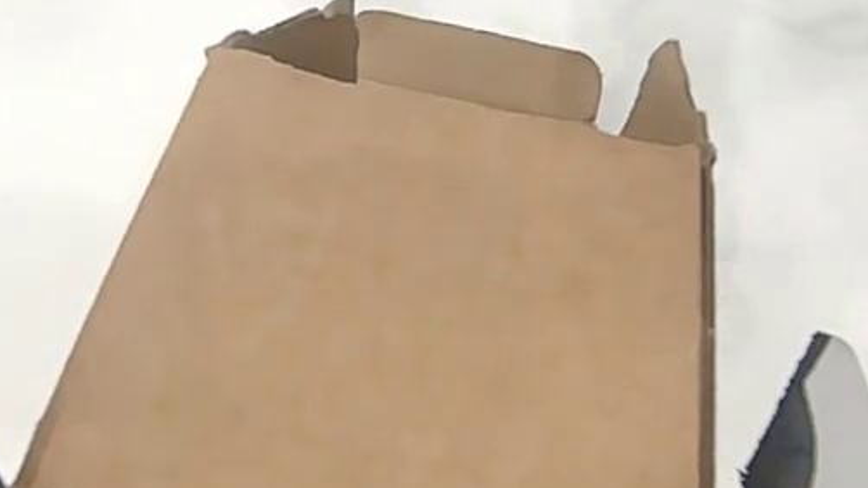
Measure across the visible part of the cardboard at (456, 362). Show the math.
Real size ≈ 8.2 cm
Opposite edges: (91, 312), (709, 398)
Apparent size = √((709 − 91)² + (398 − 312)²) = 624 px
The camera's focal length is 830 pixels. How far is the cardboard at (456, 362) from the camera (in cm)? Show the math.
Depth = focal length × real size ÷ apparent size = 830 × 8.2 ÷ 624 = 10.9 cm
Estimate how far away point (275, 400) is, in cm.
10.2
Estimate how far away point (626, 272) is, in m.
0.116
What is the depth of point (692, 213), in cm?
12.3
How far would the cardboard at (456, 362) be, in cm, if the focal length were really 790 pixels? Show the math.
Depth = focal length × real size ÷ apparent size = 790 × 8.2 ÷ 624 = 10.4 cm
